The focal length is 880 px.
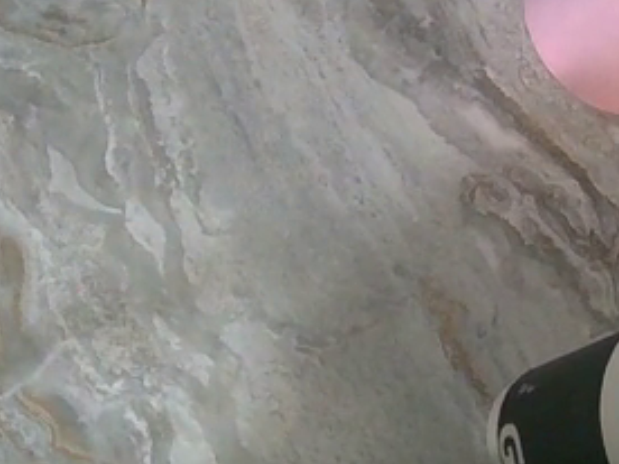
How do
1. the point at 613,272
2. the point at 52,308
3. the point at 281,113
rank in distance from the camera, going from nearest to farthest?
the point at 52,308, the point at 281,113, the point at 613,272

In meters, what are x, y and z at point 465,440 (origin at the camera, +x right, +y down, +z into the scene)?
(0.068, 0.091, 0.386)

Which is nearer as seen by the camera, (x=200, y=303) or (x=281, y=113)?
(x=200, y=303)

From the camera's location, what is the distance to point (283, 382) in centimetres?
36.5

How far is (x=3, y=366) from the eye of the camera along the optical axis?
33.0 centimetres

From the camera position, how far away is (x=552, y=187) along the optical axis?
0.442 metres

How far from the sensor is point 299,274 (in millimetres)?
380

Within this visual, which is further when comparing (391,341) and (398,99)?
(398,99)

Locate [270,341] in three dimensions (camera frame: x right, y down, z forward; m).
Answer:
(-0.015, 0.044, 0.367)

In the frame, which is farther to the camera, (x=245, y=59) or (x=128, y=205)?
(x=245, y=59)

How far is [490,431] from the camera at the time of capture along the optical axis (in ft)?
1.274

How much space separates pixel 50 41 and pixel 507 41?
231 millimetres

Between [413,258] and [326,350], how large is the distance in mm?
61

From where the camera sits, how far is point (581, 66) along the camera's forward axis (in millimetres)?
445

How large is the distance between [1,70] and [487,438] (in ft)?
0.838

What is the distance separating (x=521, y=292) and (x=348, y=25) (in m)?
0.154

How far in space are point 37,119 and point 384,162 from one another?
0.501 feet

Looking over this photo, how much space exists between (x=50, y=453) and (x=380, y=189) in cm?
17.6

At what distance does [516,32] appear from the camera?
46.2 cm

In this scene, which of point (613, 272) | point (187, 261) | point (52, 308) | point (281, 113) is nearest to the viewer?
point (52, 308)

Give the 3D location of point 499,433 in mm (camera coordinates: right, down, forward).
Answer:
(82, 87, 381)

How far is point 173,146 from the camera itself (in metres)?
0.375

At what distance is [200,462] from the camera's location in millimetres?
345
